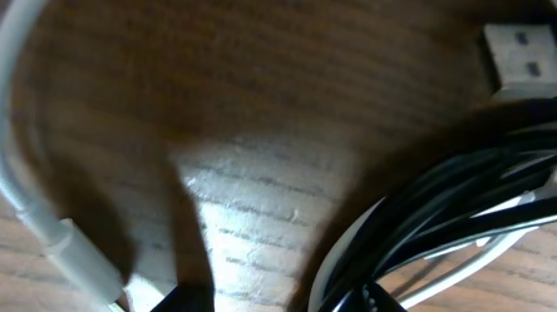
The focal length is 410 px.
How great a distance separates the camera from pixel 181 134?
0.241 feet

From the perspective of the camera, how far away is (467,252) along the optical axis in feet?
0.33

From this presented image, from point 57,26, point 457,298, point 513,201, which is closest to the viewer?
point 57,26

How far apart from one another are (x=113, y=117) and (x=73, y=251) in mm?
30

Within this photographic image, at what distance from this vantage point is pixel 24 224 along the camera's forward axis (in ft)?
0.26

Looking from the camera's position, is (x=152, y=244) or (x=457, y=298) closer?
(x=152, y=244)

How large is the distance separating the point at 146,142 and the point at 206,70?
0.057ft

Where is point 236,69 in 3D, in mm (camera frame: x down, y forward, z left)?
(-15, 69, 7)

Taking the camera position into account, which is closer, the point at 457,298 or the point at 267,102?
the point at 267,102

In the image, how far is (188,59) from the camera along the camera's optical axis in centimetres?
6.7

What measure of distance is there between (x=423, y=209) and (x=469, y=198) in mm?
10

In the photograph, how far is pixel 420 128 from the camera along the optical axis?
81 millimetres

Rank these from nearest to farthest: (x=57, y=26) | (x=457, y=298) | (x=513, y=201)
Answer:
(x=57, y=26), (x=513, y=201), (x=457, y=298)

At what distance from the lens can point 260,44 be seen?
6.7 centimetres

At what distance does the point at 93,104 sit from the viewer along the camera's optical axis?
0.223 ft

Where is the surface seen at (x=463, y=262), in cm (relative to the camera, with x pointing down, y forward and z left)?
(2.7, 10.2, -4.7)

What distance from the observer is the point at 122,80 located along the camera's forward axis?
6.7 cm

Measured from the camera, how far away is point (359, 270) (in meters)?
0.09

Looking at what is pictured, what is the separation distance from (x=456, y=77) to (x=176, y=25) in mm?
51

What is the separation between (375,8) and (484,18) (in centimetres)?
2.0

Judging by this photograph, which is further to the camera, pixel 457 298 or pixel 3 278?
pixel 457 298

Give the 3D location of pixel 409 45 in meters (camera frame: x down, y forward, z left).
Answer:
(-0.019, 0.071, -0.023)
